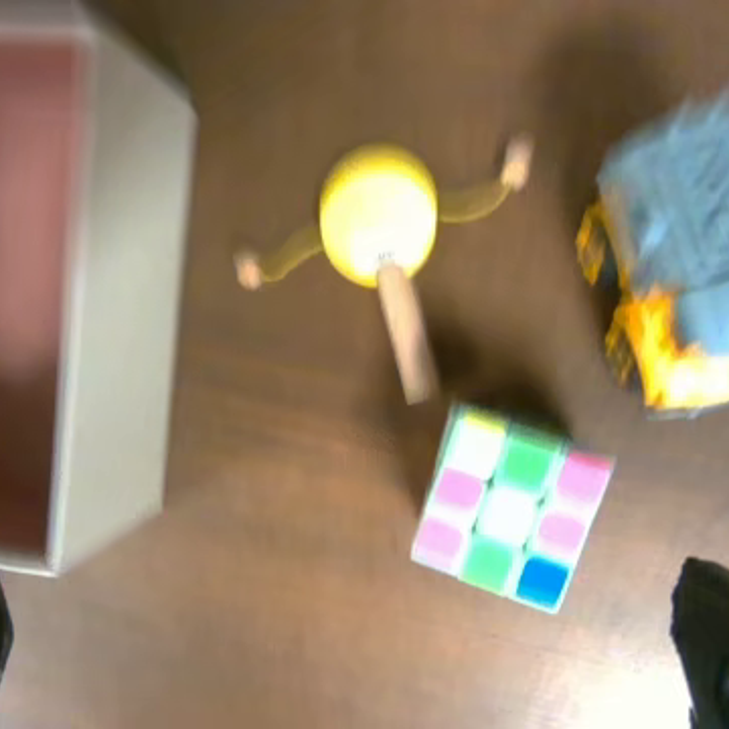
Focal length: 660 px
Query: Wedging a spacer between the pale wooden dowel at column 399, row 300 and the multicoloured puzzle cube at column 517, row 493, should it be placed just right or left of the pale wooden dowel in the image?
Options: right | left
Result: right
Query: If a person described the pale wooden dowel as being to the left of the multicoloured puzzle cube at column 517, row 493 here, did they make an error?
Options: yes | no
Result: no
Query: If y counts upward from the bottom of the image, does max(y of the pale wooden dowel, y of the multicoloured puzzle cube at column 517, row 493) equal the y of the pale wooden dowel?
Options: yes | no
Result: yes
